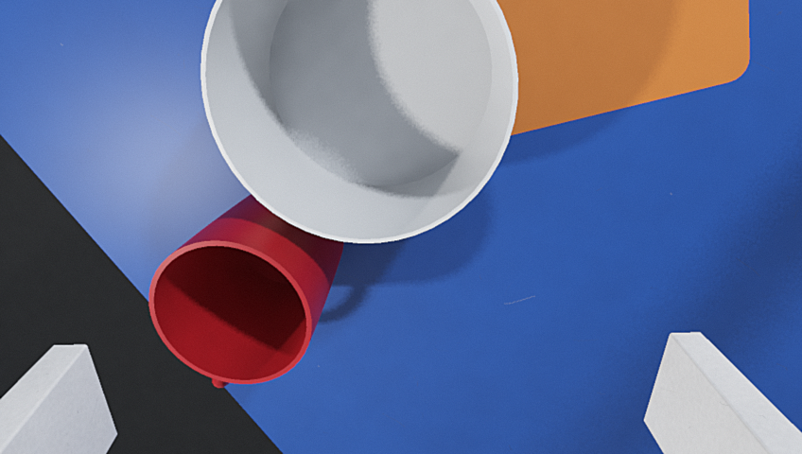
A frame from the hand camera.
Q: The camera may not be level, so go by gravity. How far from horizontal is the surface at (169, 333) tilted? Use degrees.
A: about 88 deg
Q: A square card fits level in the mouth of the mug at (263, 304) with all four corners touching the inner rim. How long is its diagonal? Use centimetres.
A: about 9 centimetres
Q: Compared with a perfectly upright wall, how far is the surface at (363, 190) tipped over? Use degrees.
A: about 3 deg
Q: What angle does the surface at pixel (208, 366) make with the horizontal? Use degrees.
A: about 88 deg
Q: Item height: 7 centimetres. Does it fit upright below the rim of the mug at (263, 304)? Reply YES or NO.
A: YES
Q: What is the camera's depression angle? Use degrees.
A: about 67 deg
